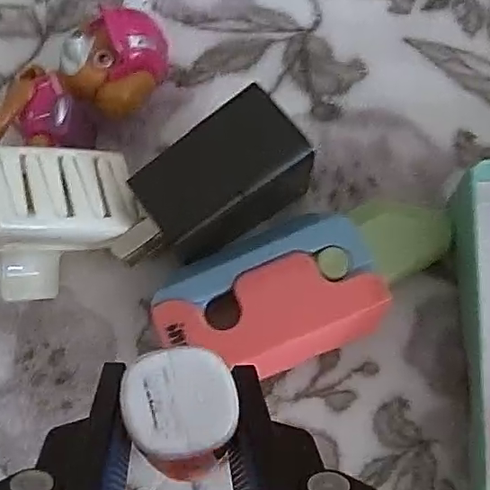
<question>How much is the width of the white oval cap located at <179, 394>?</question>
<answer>Somewhere near 2 cm.</answer>
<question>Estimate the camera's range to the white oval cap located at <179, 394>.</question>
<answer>Approximately 10 cm.</answer>
